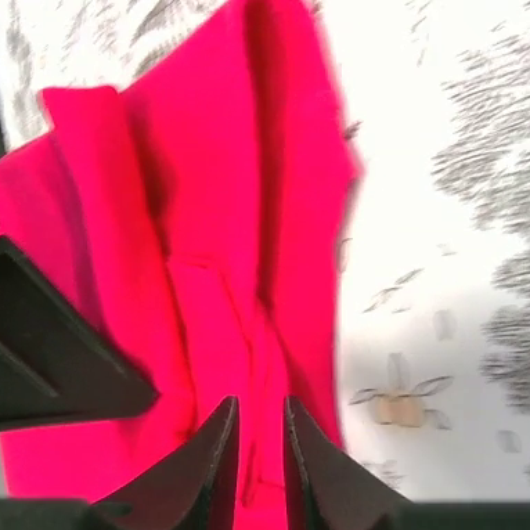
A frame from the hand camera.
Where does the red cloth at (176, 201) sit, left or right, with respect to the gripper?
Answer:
The answer is left.
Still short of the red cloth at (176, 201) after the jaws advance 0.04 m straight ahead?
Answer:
Yes
